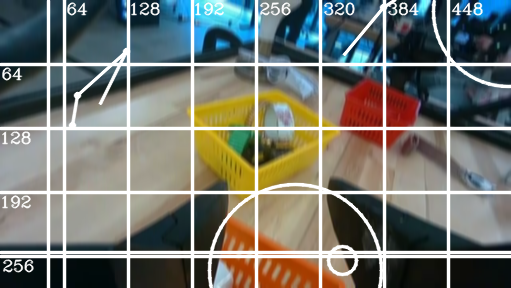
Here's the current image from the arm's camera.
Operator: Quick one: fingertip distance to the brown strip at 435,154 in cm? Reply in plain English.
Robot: Roughly 43.4 centimetres.
